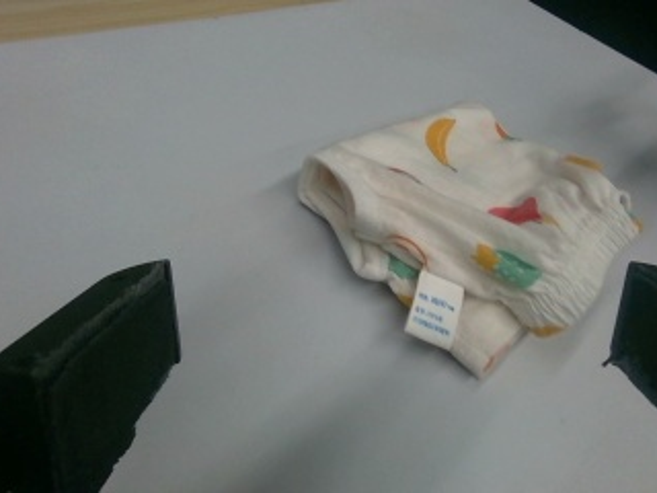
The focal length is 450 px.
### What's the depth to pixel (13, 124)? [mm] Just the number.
224

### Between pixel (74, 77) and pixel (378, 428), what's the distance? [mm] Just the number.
245

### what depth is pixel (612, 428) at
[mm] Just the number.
175

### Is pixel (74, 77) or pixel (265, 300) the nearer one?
pixel (265, 300)

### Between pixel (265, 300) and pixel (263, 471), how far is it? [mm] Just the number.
64

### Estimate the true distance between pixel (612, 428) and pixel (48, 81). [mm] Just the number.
323

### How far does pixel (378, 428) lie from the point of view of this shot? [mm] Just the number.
159

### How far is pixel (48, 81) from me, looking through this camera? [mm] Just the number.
249

